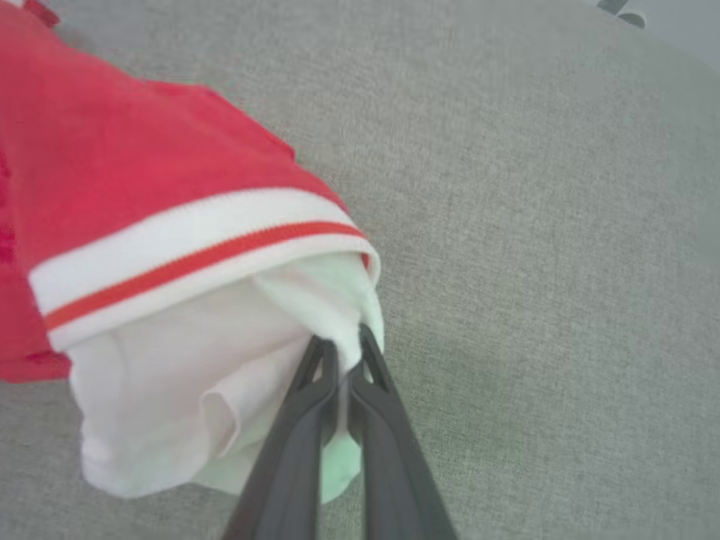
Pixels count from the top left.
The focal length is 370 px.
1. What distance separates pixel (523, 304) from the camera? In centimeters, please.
17.3 cm.
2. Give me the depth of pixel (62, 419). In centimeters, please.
12.5 cm.
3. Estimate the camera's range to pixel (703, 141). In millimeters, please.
247 mm.
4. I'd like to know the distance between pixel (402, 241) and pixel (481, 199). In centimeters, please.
4.7 cm.
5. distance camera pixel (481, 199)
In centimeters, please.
18.1 cm.
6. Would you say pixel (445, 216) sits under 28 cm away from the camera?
Yes.
